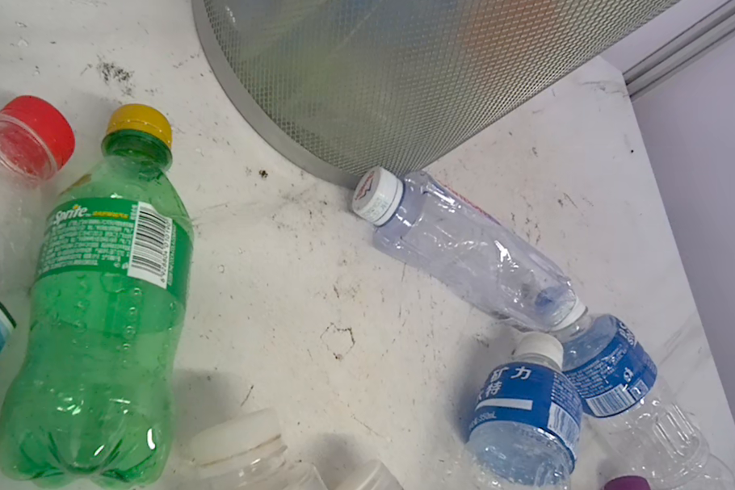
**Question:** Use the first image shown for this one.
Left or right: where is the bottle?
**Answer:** Left.

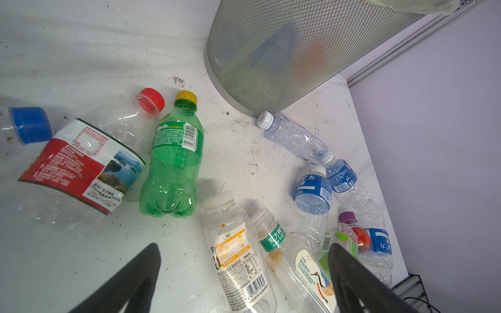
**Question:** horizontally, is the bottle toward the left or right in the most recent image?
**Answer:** Left.

